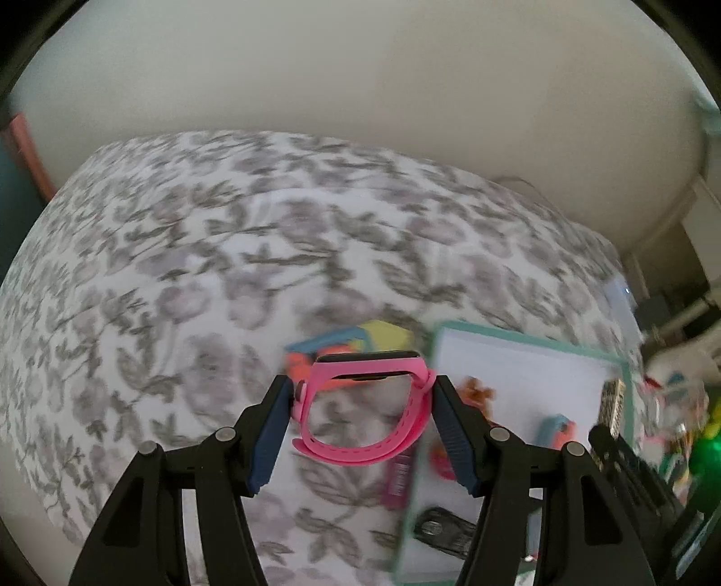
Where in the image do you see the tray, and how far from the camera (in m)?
[517,360], 0.248 m

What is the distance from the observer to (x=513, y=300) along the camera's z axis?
0.283 meters

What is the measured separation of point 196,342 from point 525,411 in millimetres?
326

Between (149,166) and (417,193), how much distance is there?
0.472m

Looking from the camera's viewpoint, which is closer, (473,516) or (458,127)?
(473,516)

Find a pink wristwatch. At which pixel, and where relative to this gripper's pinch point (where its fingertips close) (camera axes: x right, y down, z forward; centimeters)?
(360, 405), offset (0.1, 4.5, 9.2)

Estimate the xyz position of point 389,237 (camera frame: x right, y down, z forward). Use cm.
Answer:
(3.3, -7.9, 29.8)

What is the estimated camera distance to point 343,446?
0.677 ft

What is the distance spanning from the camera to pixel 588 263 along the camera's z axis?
33.6 centimetres

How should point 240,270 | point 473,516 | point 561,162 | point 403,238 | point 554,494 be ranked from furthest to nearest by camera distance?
1. point 561,162
2. point 403,238
3. point 240,270
4. point 473,516
5. point 554,494

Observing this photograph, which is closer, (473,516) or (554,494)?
(554,494)

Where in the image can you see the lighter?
(613, 405)

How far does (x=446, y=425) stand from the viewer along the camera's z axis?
0.093m

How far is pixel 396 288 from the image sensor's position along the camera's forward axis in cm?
27.5

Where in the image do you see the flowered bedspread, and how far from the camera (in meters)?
(180, 270), 0.259 meters

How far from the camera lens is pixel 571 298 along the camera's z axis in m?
0.298

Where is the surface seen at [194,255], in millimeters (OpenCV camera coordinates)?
(-185, -61, 268)

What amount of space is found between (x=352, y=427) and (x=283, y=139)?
0.425 meters

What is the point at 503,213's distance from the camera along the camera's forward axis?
348 mm

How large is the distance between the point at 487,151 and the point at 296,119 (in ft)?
1.077

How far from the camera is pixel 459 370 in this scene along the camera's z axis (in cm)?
24.0
